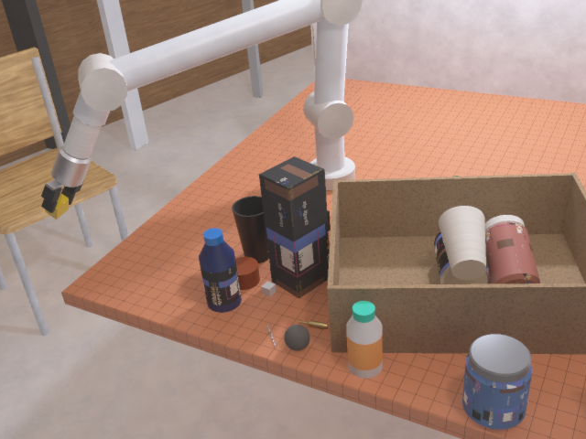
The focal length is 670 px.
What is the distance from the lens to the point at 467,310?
0.930 m

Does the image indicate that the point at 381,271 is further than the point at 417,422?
Yes

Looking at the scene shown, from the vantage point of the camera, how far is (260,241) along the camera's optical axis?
1.164 m

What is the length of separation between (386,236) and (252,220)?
0.257m

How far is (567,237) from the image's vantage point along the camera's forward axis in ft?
3.831

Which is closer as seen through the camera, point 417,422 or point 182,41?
point 417,422

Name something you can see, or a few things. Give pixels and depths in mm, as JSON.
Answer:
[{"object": "bottle", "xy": [364, 341], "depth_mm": 909}, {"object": "jar", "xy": [509, 251], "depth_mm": 1029}, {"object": "cup", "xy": [251, 227], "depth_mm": 1141}]

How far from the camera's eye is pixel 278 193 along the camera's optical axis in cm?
101.3

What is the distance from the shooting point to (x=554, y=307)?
0.915m

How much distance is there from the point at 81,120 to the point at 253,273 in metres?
0.393

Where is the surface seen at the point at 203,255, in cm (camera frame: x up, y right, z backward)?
(-5.6, -13.9, -104.3)

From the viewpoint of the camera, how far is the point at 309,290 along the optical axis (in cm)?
111.3

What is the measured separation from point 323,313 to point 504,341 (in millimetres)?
306

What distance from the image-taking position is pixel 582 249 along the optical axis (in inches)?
42.75

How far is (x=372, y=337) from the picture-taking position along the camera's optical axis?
907 millimetres

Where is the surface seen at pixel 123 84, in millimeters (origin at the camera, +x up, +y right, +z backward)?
(223, -281, -1105)

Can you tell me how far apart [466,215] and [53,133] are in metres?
1.924
